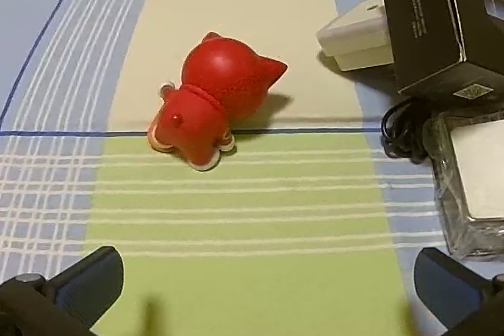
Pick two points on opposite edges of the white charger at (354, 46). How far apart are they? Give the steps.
Real size ≈ 3.5 cm
Edge pixels: (348, 11), (359, 69)
Size in pixels = √((359 − 348)² + (69 − 11)²) = 59 px
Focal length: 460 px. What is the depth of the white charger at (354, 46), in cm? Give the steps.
Depth = focal length × real size / size in pixels = 460 × 3.5 / 59 = 27.3 cm
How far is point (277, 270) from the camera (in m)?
0.197
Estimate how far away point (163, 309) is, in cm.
18.1
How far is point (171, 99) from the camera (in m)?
0.222
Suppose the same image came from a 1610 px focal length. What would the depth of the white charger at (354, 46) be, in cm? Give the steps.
Depth = focal length × real size / size in pixels = 1610 × 3.5 / 59 = 95.5 cm
